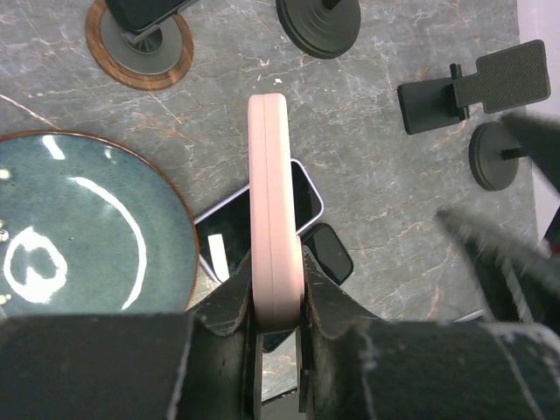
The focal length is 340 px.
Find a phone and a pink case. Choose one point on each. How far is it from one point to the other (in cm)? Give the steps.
Phone: at (224, 227), depth ≈ 34.6 cm
Pink case: at (276, 258), depth ≈ 9.2 cm
Offset in the image plane ≈ 5.9 cm
Depth offset = 34.6 − 9.2 = 25.4 cm
Distance = √(offset in the image plane² + depth offset²) = √(5.9² + 25.4²) = 26.1 cm
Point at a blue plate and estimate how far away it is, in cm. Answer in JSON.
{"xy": [100, 227], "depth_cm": 29.7}
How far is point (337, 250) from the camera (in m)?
0.407
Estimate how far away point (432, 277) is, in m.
0.498
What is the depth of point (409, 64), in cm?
48.0
